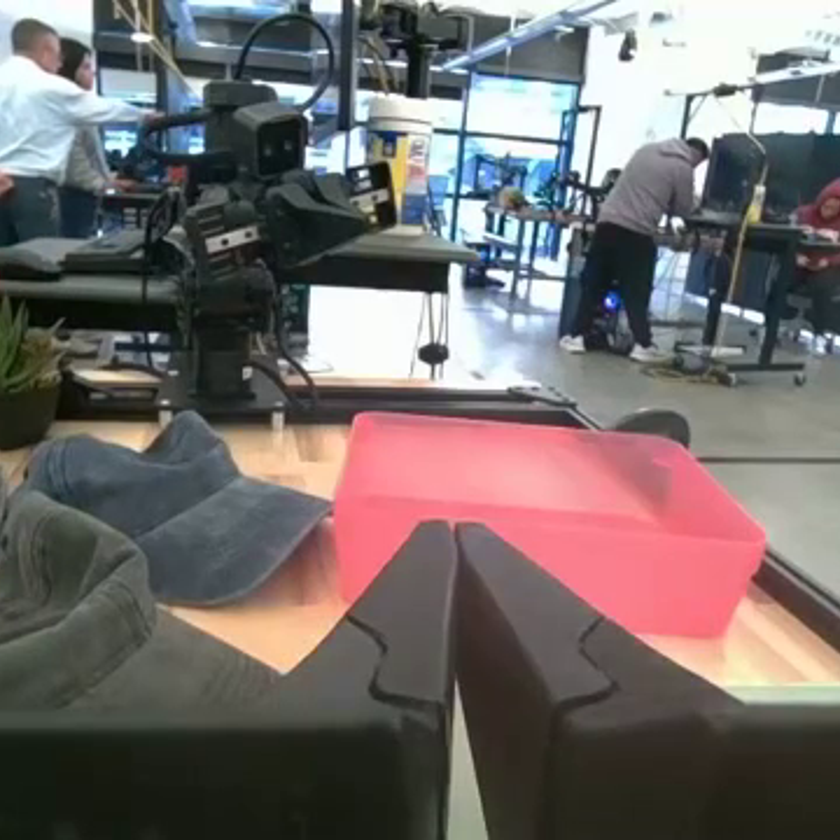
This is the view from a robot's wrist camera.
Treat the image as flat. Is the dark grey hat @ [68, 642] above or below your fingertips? Below.
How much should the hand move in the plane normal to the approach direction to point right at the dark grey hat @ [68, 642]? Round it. 14 cm to the left and 13 cm down.
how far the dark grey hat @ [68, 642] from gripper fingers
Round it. 24 cm.
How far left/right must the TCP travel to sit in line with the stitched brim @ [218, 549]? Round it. 12 cm to the left.
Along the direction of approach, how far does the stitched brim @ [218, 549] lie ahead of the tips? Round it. 31 cm.
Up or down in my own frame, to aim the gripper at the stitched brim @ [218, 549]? Down.
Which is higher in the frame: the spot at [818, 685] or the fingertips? The fingertips.
